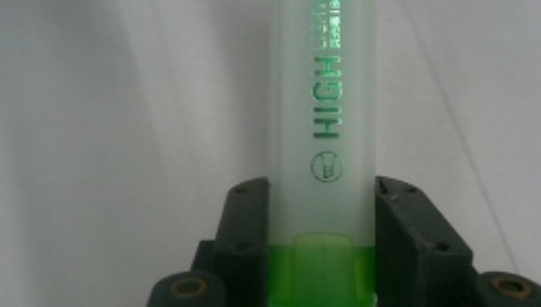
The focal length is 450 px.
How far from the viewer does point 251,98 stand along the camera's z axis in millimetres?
165

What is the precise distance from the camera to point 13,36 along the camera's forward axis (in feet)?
0.59

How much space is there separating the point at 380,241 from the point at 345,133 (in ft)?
0.07

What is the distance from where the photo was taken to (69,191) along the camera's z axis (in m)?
0.16

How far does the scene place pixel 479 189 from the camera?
14.9 centimetres

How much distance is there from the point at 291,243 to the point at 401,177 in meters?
0.08

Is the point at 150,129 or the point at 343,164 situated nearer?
the point at 343,164

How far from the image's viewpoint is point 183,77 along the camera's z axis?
0.17 meters

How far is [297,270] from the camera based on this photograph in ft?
0.26

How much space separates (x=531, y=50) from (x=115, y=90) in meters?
0.15

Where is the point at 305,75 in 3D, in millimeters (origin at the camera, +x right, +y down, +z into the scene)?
(7, -15, 87)

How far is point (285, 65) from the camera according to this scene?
89mm

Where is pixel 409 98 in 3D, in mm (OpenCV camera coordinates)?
(49, -19, 161)

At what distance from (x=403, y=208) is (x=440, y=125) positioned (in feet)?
0.29

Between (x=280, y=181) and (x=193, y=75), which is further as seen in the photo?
(x=193, y=75)

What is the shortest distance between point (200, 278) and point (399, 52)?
0.420ft

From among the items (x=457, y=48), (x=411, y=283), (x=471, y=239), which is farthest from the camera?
(x=457, y=48)

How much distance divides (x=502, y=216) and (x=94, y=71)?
0.506 feet

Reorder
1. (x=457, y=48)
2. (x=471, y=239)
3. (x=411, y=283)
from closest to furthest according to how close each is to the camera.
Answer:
(x=411, y=283) → (x=471, y=239) → (x=457, y=48)

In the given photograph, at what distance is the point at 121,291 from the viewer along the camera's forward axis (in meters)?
0.15

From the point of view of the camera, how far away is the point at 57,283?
149 millimetres

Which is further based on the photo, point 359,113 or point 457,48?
point 457,48

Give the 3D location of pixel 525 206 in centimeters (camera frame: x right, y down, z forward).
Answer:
(8.5, 1.8, 14.7)
